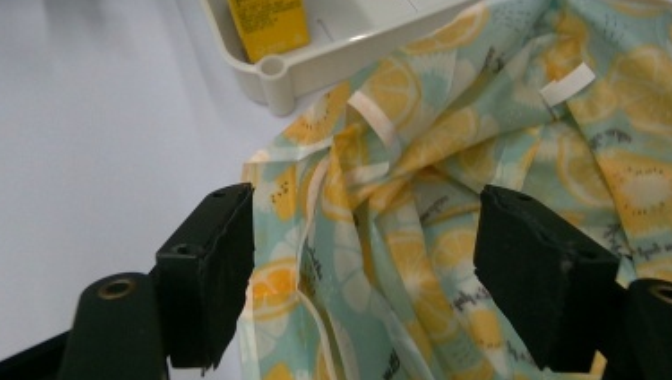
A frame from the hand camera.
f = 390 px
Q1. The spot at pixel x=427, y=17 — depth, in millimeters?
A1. ~221 mm

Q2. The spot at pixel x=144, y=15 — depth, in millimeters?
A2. ~286 mm

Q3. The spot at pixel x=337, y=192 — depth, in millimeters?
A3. ~151 mm

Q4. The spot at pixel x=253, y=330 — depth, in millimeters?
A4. ~180 mm

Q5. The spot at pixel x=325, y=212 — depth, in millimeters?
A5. ~153 mm

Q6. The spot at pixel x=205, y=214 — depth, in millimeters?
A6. ~83 mm

